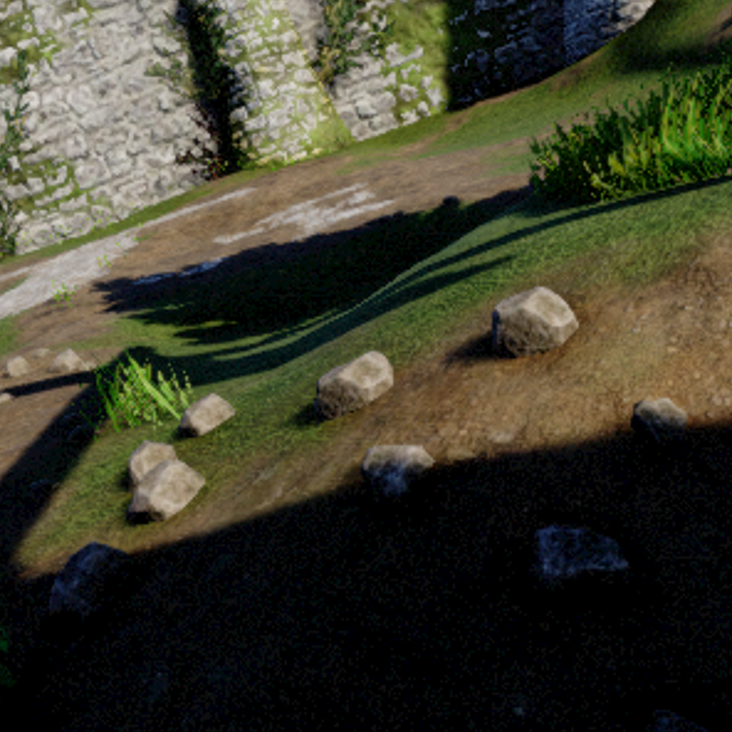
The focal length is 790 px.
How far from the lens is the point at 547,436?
2.53 metres

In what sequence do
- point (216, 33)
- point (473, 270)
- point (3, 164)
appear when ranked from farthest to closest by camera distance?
point (3, 164), point (216, 33), point (473, 270)

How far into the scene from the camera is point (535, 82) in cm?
2174

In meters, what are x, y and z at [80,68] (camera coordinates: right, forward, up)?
(-8.41, 22.04, 8.80)

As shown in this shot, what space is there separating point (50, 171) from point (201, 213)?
781cm

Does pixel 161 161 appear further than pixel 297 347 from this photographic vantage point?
Yes

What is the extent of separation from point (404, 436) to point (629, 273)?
3.60ft

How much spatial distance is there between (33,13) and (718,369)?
2404 cm

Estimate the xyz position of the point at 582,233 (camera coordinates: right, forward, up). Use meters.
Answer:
(1.02, 3.87, 0.65)

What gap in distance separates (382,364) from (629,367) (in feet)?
3.31

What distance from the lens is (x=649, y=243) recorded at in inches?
130

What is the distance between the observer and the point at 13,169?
901 inches

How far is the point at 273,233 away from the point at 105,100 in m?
11.3

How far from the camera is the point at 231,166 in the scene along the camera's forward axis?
22.6 metres

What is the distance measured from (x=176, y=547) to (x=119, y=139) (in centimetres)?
2220

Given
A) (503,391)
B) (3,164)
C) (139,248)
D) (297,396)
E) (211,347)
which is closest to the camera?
(503,391)

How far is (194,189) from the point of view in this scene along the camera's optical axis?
71.7 feet

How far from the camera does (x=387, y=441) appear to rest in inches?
112

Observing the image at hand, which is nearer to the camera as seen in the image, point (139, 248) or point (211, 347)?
point (211, 347)

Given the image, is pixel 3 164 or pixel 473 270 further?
pixel 3 164

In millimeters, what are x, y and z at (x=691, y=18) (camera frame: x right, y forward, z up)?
(6881, 17188, 7474)

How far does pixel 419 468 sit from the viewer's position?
258 cm

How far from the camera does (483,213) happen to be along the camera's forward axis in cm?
1078
